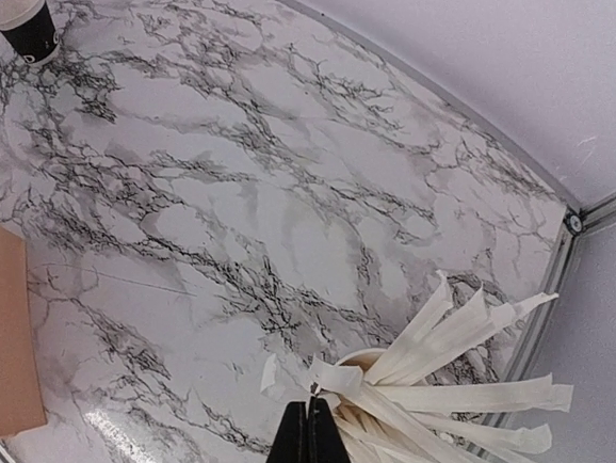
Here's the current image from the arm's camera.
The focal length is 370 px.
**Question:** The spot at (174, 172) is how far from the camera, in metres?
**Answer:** I'd say 0.389 metres.

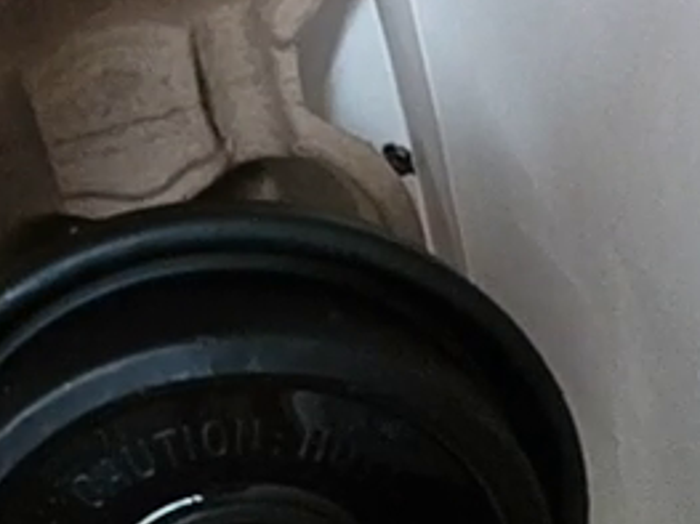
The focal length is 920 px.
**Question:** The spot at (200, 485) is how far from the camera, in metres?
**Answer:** I'd say 0.088 metres.

